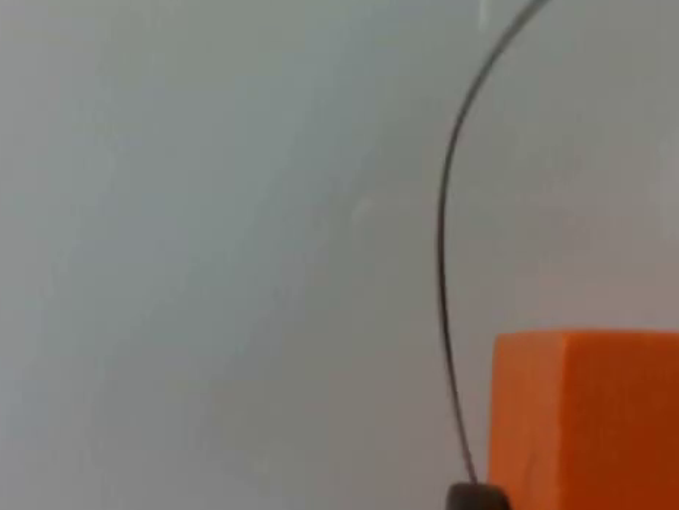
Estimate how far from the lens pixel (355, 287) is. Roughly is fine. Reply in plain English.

Pixel (355, 287) sits 15 cm from the camera.

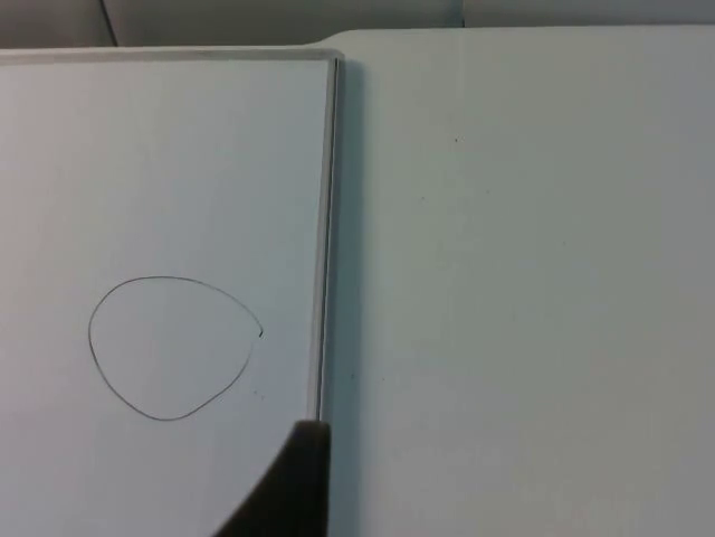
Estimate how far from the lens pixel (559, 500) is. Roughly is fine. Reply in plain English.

Pixel (559, 500) sits 39 cm from the camera.

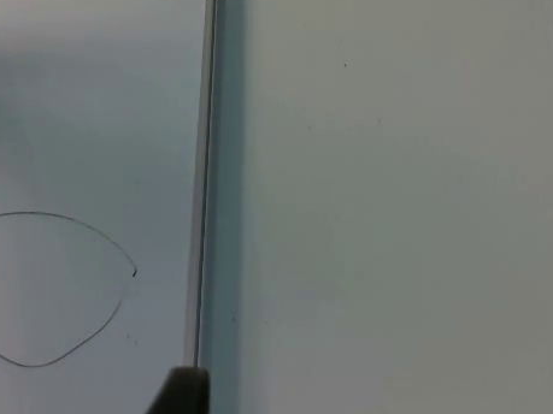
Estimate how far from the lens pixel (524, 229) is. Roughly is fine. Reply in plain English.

Pixel (524, 229) sits 50 cm from the camera.

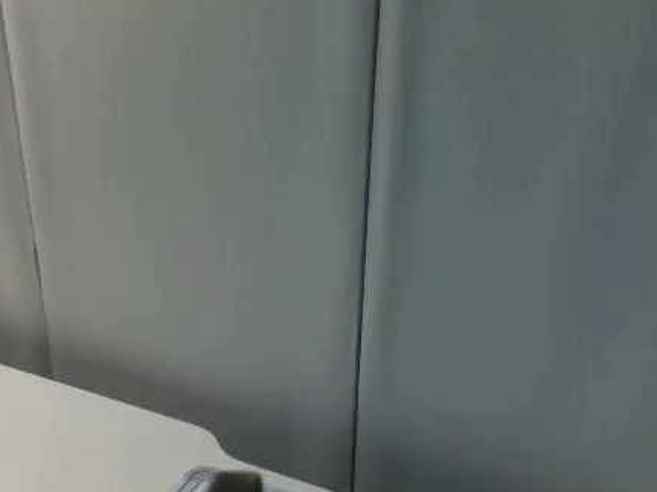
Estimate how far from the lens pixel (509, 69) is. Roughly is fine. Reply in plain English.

Pixel (509, 69) sits 70 cm from the camera.

